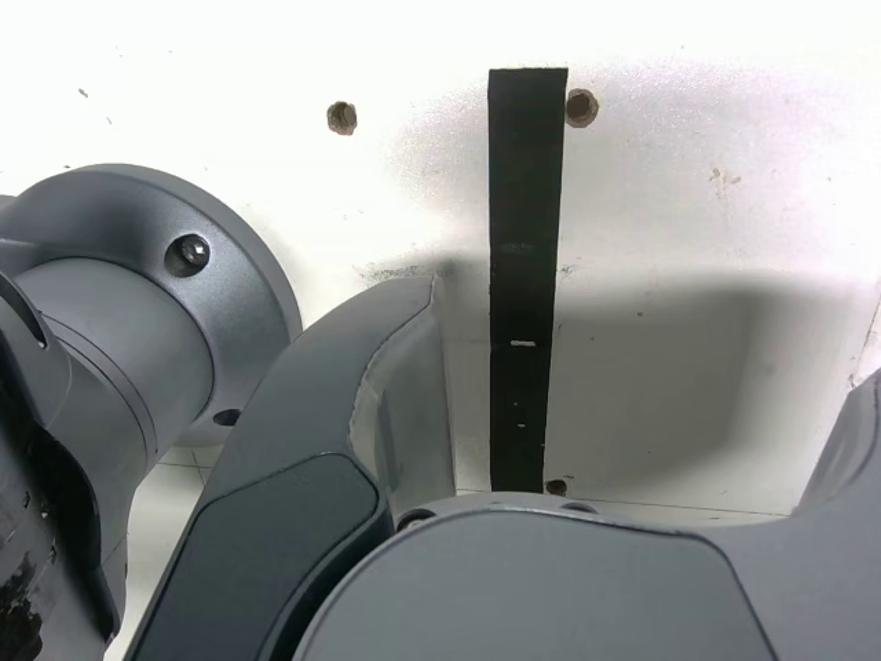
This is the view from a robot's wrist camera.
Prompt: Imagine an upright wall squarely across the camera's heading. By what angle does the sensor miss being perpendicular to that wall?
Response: around 31°

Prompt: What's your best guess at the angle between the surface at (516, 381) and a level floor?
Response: around 0°

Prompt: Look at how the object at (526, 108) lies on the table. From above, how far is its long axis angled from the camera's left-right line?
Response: around 87°

